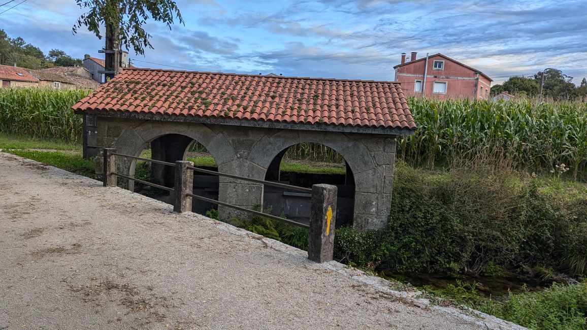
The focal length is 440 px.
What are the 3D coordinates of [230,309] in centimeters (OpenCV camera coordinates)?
(-55, 125, 379)

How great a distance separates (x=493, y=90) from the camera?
154ft

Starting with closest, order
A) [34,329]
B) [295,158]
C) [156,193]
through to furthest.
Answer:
[34,329] → [156,193] → [295,158]

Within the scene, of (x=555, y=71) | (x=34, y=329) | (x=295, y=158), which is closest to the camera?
(x=34, y=329)

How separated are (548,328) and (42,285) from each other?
498cm

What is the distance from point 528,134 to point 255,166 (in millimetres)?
8473

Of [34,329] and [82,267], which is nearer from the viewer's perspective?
[34,329]

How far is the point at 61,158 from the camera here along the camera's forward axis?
44.3ft

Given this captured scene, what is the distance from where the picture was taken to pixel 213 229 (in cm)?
630

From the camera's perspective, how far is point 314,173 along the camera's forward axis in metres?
13.5

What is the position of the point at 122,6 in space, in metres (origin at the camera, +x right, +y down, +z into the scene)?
(-4.59, -4.27, 11.80)

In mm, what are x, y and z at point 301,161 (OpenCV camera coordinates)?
(314, -143, 16438)

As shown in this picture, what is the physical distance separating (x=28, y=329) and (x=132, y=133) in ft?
24.5

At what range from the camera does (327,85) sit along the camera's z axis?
1123cm

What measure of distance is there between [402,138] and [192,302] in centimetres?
1124

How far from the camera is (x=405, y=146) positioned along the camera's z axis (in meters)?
14.1

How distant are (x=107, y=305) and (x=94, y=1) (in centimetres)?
977

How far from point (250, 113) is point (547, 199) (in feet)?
23.2

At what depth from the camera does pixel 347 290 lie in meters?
4.36

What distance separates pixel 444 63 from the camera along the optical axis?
3894cm

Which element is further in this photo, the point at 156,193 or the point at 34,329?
the point at 156,193

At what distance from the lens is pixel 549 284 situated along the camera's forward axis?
29.1ft

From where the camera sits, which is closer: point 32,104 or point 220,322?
point 220,322
